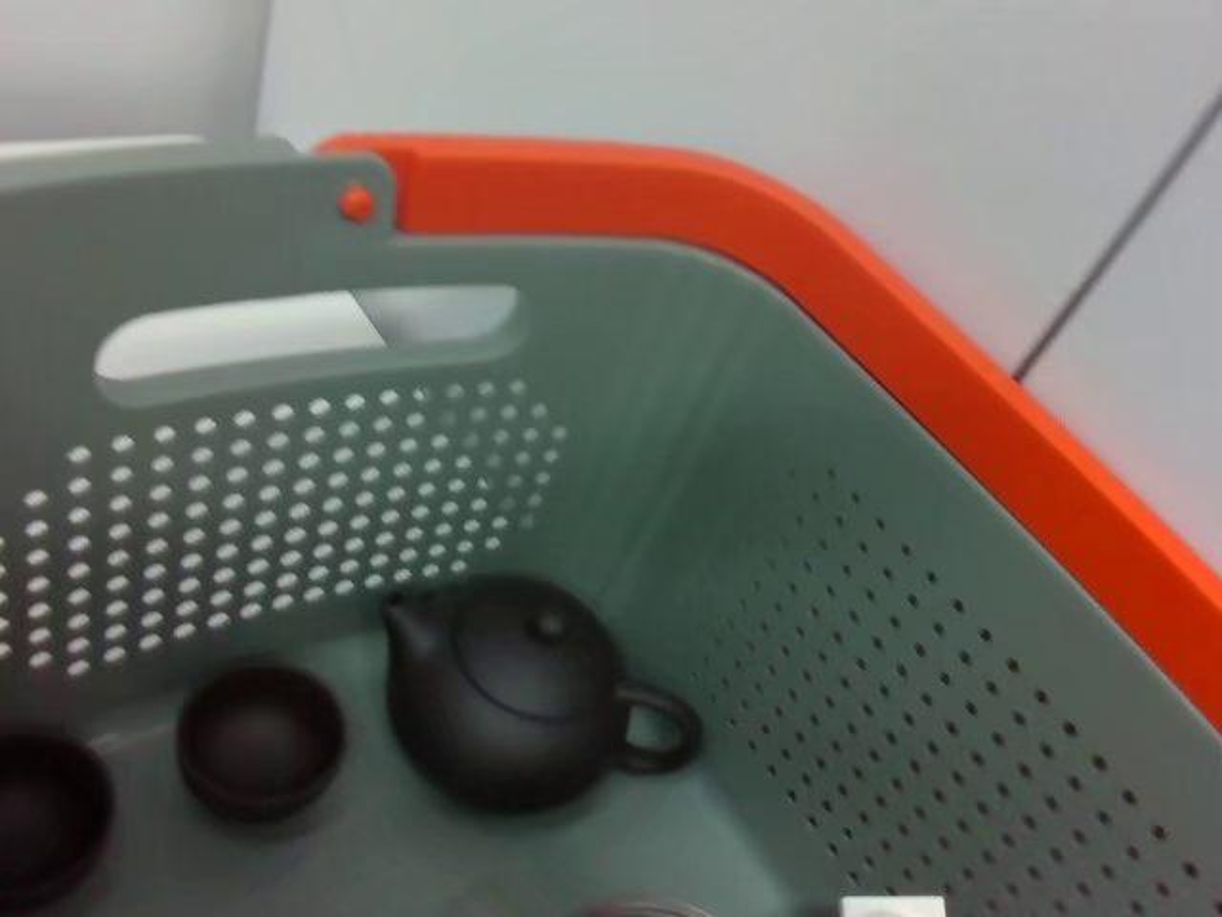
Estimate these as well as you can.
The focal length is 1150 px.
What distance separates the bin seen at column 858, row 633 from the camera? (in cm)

34.0cm

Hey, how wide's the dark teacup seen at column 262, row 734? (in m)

0.047m

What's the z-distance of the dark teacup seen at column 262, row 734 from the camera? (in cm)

35.6cm

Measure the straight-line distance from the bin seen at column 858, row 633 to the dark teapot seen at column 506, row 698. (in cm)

10.7cm

